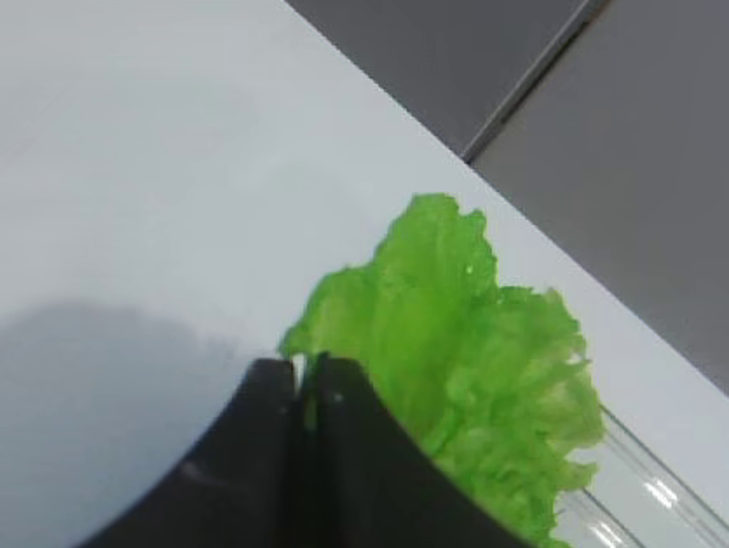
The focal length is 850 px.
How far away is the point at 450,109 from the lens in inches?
27.36

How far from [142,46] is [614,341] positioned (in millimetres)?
206

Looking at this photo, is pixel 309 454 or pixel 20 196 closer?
pixel 309 454

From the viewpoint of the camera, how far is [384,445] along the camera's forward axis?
0.305 ft

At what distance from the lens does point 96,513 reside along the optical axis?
20.7 centimetres

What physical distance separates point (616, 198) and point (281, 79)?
39.2 centimetres

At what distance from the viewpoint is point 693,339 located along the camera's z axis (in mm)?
676

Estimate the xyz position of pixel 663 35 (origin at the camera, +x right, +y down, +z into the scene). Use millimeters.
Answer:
(197, -158, 577)

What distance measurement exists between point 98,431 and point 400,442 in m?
0.146

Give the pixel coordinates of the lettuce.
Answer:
(478, 362)

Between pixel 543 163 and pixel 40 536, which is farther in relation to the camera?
pixel 543 163

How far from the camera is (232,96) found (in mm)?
309

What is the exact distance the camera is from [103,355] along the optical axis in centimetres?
23.1

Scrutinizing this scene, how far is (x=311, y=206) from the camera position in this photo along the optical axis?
29.6 cm

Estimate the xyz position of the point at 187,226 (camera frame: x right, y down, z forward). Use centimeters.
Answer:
(-5.6, -1.5, 26.8)

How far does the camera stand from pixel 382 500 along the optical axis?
8.1 cm

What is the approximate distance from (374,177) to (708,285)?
412 mm

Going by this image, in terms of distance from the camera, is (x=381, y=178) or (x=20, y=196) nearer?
(x=20, y=196)
